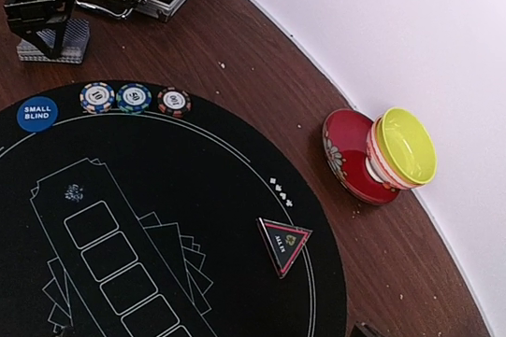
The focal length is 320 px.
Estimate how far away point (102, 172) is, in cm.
31.2
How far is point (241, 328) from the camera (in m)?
0.29
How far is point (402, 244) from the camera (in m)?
0.40
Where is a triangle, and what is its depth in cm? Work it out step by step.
Location: (284, 239)
Edges: (275, 267), (285, 224)
Apparent size = sqrt((285 - 275)^2 + (267 - 224)^2) = 44 px
Actual size ≈ 4.9 cm
Depth = focal length * actual size / apparent size = 320 * 4.9 / 44 = 35.6 cm
